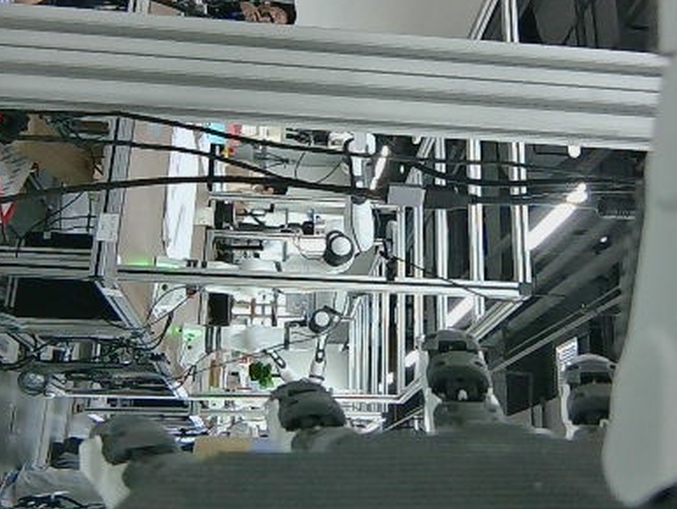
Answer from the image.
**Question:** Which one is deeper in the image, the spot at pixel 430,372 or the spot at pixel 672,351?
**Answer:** The spot at pixel 430,372.

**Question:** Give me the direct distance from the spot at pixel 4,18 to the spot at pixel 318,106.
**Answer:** 19.8 cm.

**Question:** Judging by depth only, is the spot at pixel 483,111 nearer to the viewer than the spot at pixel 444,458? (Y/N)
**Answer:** N.

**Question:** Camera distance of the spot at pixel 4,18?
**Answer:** 50.2 cm.

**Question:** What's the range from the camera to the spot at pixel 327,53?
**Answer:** 50.9 cm.

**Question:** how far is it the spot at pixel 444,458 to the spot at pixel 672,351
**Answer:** 3.6 cm.

